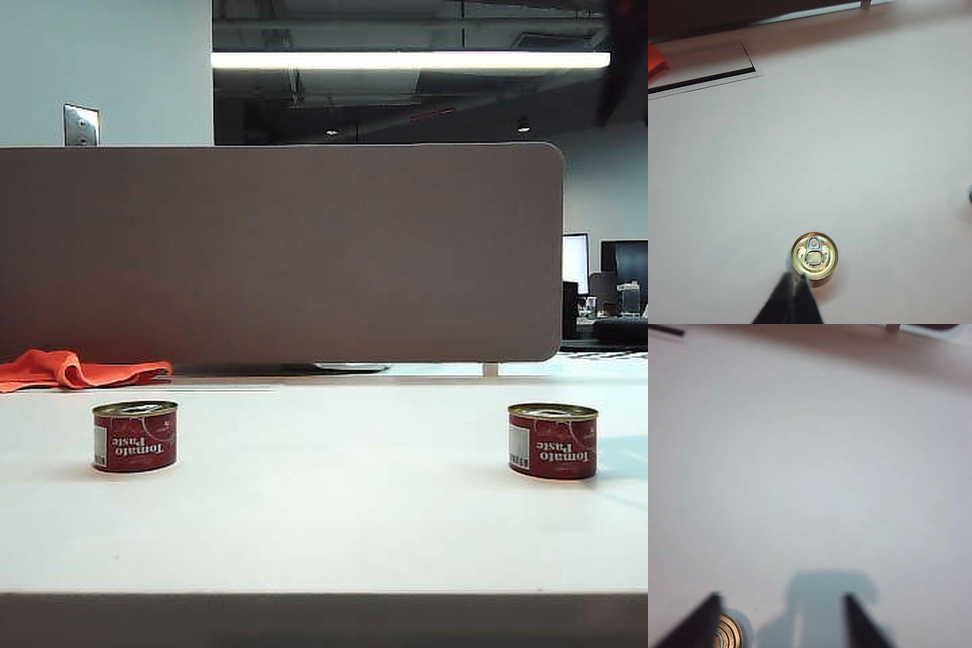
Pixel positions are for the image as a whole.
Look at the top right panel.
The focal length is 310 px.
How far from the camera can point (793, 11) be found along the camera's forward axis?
670 millimetres

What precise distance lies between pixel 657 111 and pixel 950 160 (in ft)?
1.59

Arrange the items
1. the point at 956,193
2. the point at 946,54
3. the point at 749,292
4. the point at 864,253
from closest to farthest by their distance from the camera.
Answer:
1. the point at 749,292
2. the point at 864,253
3. the point at 956,193
4. the point at 946,54

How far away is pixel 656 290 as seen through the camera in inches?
14.15

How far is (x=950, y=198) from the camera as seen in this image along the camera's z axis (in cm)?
44.5

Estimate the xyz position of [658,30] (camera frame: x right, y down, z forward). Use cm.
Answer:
(-28.6, -24.8, 59.7)

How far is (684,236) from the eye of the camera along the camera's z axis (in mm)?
397

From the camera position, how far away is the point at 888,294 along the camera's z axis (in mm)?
365

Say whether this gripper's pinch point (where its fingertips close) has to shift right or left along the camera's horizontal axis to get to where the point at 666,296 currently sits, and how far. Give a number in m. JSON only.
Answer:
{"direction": "left", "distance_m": 0.157}

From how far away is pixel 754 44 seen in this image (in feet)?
2.09

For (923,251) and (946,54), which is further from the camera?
(946,54)

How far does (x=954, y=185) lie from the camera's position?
0.46 metres

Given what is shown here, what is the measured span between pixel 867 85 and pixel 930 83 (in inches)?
5.02

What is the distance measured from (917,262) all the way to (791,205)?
7.17 inches

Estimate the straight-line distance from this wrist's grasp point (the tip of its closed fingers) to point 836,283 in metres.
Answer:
0.30

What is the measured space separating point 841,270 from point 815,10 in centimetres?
60.1

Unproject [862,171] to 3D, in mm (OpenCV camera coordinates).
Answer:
(80, 15, 466)

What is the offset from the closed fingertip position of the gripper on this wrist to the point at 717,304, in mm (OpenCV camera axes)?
(-100, 122, 258)

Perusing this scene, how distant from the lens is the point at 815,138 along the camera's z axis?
19.68 inches

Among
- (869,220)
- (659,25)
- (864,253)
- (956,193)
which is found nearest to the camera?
(864,253)

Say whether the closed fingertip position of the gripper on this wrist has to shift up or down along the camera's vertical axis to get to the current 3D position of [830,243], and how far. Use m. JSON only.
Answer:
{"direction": "down", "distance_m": 0.047}

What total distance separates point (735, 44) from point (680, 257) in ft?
1.42

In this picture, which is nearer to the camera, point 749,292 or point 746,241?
point 749,292

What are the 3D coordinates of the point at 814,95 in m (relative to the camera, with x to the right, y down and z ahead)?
(0.008, -0.121, 0.559)

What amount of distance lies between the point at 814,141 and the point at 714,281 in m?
0.25

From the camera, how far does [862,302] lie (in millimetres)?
359

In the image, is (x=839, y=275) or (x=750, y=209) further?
(x=750, y=209)
